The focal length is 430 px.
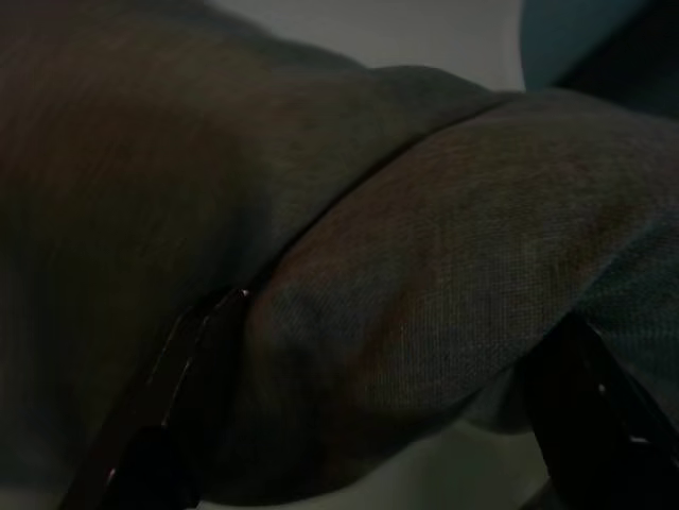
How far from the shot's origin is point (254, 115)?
0.095 meters

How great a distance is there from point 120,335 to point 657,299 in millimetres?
108

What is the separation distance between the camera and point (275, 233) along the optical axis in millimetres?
91

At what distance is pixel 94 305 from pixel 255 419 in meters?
0.041

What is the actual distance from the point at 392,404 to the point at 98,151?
0.256 ft

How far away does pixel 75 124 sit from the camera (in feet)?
0.296

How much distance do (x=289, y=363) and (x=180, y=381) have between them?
2.3 cm

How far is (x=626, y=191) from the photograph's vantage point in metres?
0.074

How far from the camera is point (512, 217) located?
3.03 inches

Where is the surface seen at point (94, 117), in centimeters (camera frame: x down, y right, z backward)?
(-2.9, -5.3, -9.1)

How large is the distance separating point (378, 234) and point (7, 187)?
0.250 ft

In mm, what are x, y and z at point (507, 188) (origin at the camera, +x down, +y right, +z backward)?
(-12, 30, -79)

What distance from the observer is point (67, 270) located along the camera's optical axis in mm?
90

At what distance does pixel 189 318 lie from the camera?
84 millimetres

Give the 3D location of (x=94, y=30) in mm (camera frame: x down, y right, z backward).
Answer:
(-50, -56, -97)

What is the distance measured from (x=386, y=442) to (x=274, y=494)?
33 millimetres

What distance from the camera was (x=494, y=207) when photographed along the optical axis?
0.078 m

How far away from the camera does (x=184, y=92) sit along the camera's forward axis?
0.095 metres
